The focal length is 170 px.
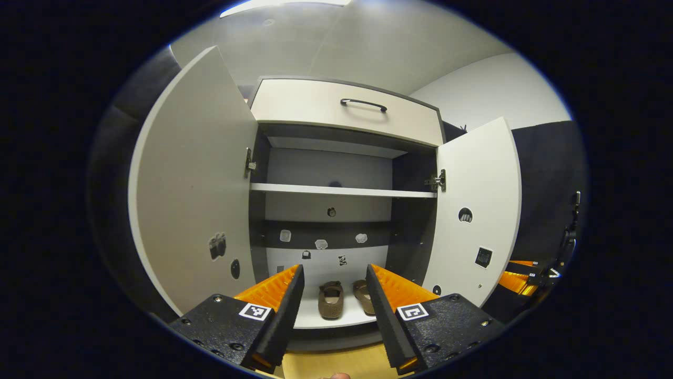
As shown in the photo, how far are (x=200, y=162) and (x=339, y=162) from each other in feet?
1.667

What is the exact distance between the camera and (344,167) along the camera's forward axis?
1.979 feet

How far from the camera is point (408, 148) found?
42.8 centimetres

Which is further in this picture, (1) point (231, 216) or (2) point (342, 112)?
(2) point (342, 112)

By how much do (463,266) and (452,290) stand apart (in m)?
0.084

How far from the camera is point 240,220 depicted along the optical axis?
24.1 cm

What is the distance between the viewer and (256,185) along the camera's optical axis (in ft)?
0.973

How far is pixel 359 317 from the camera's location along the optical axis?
401mm

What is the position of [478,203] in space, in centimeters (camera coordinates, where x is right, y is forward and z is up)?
(30.1, 26.1, -2.9)

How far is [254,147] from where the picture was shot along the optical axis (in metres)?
0.307

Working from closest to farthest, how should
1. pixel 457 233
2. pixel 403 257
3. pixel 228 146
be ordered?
pixel 228 146 < pixel 457 233 < pixel 403 257

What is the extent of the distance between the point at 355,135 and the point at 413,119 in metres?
0.173

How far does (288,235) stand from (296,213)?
9.6 centimetres

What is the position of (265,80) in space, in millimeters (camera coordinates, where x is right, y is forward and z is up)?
(-169, 292, 302)

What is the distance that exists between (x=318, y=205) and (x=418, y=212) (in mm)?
347

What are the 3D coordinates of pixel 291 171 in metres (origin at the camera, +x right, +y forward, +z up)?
(-0.155, 0.557, 0.079)

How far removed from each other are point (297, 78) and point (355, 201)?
0.504 metres

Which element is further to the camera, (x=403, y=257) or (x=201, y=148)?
(x=403, y=257)

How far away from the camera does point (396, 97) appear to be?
36.5 centimetres

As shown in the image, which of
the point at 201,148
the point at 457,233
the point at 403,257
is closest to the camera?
the point at 201,148

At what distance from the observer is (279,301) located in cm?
8.1

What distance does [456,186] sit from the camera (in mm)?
330

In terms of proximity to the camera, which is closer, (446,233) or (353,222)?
(446,233)
